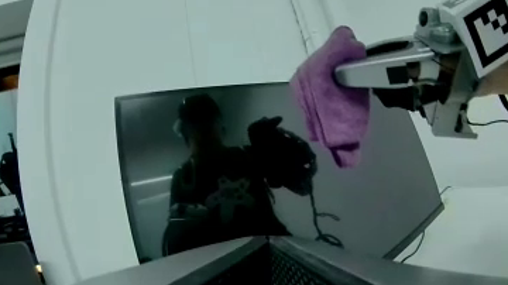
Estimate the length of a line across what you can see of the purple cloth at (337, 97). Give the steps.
True size ≈ 8.2 cm
Endpoints: (298, 101), (368, 95)
Size in the image = sqrt((368 - 298)^2 + (101 - 95)^2) = 70 px
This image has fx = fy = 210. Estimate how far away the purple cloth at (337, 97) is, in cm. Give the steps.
Depth = focal length * true size / size in the image = 210 * 8.2 / 70 = 24.6 cm
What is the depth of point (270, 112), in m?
0.335
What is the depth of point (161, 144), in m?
0.255
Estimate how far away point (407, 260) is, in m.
0.430
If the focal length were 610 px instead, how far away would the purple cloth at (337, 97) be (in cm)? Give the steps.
Depth = focal length * true size / size in the image = 610 * 8.2 / 70 = 71.5 cm
